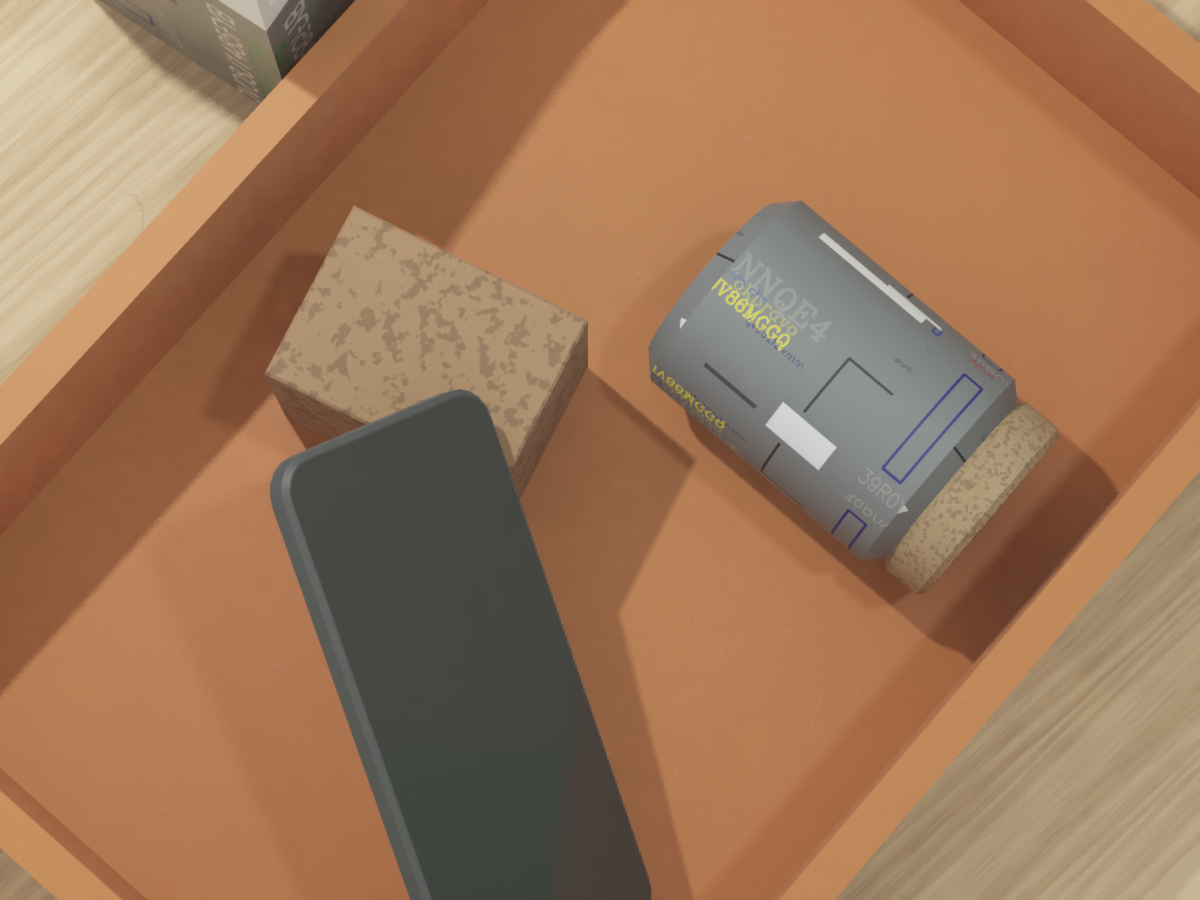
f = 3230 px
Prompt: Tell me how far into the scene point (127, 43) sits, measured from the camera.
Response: 96.9cm

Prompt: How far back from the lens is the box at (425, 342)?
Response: 88.4cm

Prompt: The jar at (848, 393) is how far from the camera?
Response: 88.2cm

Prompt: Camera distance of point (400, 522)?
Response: 84.4cm

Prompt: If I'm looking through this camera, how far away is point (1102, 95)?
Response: 94.7cm

